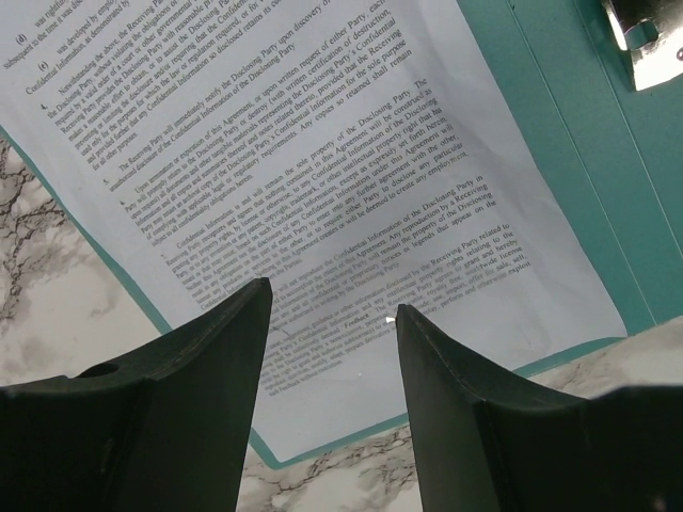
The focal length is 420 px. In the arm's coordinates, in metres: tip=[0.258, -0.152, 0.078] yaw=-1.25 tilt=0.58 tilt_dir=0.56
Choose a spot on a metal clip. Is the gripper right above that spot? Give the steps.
Metal clip: pixel (657, 59)
Spot straight below the gripper: (351, 260)
Error right in the image ≈ 0.120 m
Error up in the image ≈ 0.088 m
Image right, in the arm's axes = (cos(yaw), sin(yaw)) = (cos(-1.25), sin(-1.25)) = (0.315, -0.949)
Image up, in the arm's axes = (-sin(yaw), cos(yaw)) = (0.949, 0.315)
Move = error right * image right + error up * image up = 0.120 * (0.315, -0.949) + 0.088 * (0.949, 0.315) = (0.121, -0.086) m
Goal = tip + move = (0.258, -0.152) + (0.121, -0.086) = (0.379, -0.238) m
Length of the move = sqrt(0.121^2 + (-0.086)^2) = 0.148 m
Lined up (within 0.02 m)? 0.148 >= 0.02, so no
